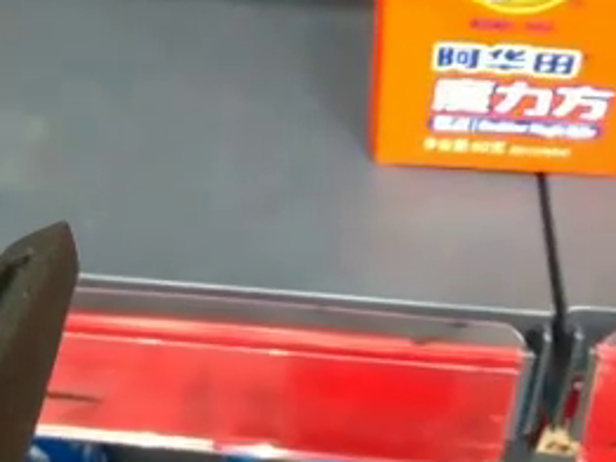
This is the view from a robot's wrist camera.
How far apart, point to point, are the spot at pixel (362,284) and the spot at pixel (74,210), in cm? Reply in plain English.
They're about 8.9 cm apart.
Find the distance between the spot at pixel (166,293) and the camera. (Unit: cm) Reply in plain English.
Estimated at 21.3 cm.
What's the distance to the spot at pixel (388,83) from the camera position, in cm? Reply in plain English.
22.3 cm from the camera.
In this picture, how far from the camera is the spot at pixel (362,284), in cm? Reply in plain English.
It's roughly 21.4 cm from the lens.
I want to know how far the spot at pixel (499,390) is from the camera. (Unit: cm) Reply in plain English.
Looks like 20.5 cm.
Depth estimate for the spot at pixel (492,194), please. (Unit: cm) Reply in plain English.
I'd say 23.6 cm.
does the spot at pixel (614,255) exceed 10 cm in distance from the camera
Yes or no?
yes
